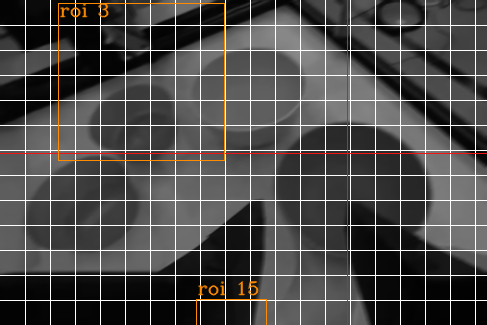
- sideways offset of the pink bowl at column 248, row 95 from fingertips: Left by 5 centimeters.
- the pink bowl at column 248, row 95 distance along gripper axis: 34 centimeters.
